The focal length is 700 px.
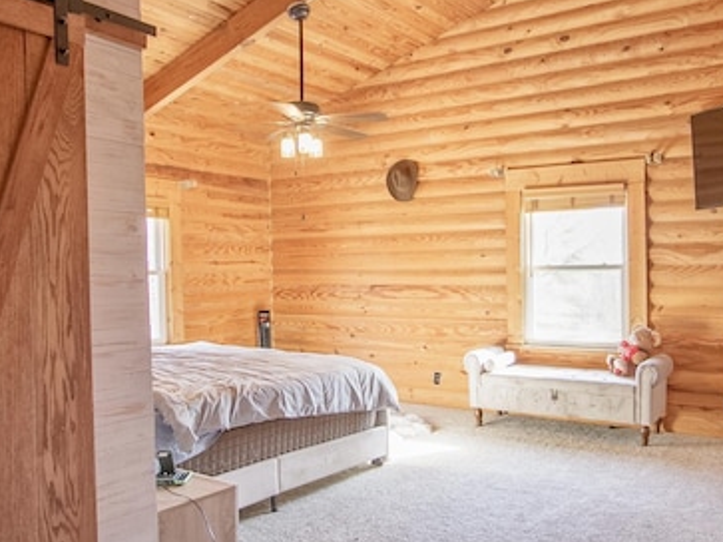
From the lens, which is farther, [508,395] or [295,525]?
[508,395]

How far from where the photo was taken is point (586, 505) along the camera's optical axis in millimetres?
3682

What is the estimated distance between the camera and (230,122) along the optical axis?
6.92 metres

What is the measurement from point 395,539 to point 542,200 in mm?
3414

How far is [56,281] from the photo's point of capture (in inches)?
84.6

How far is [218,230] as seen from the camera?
22.8 feet

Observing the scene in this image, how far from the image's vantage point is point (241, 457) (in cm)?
362

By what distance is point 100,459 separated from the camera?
2.35 m

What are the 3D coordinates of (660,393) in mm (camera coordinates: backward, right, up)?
(-4923, 2157, -883)

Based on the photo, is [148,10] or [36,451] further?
[148,10]

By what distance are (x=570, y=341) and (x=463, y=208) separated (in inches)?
59.8

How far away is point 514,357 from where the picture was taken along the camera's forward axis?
5.79 metres

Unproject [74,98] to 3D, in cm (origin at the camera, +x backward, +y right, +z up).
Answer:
(-219, -88, 53)

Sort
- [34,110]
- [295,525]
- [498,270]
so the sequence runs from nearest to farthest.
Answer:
[34,110]
[295,525]
[498,270]

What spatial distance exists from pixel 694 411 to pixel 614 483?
4.69ft

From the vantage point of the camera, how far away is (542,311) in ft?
19.3

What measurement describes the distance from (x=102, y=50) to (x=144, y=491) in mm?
1518

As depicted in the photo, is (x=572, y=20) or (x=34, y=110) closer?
(x=34, y=110)

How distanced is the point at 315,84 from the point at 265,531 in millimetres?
4433

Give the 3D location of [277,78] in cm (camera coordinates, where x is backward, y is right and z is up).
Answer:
(-640, -75, 175)

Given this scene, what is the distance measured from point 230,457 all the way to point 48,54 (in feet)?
7.07

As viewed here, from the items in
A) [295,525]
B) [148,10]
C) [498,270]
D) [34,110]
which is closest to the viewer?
[34,110]

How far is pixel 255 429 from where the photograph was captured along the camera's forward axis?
12.1 feet
